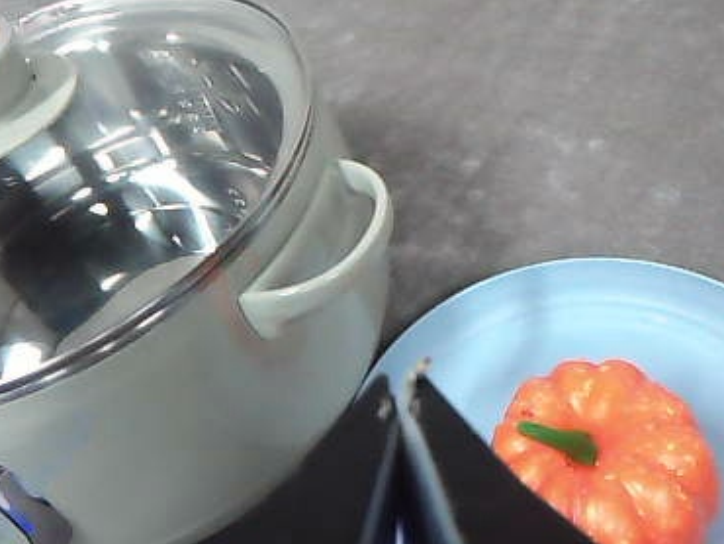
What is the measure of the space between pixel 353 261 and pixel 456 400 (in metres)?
0.121

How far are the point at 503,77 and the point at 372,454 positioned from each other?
18.31 inches

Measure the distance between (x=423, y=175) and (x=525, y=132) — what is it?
6.4 centimetres

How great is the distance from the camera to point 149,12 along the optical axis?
423mm

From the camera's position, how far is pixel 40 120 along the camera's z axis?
0.323 m

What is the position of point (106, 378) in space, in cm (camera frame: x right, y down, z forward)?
(-8.1, 3.4, 28.9)

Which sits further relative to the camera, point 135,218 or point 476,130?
point 476,130

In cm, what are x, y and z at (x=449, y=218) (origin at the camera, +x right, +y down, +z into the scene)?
(4.7, -2.9, 47.1)

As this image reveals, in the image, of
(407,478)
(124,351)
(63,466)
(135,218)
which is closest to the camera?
(407,478)

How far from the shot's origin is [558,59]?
0.535 metres

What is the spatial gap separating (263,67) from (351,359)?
0.439 ft

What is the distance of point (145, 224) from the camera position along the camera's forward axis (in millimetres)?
473

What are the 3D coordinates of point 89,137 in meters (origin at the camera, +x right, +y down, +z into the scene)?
(-0.138, -0.068, 0.453)

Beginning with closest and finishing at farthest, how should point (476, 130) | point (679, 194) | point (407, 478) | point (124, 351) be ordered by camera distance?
point (407, 478) < point (124, 351) < point (679, 194) < point (476, 130)

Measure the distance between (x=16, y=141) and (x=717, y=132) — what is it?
34.1 centimetres

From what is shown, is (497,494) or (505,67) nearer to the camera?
(497,494)

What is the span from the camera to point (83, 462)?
307mm

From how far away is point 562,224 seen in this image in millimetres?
446

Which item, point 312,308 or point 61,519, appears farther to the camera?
point 61,519

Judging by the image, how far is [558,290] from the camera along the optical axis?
400 millimetres

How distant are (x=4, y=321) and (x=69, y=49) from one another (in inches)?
5.29

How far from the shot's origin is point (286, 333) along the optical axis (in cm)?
32.5

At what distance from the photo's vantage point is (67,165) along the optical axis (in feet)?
1.485
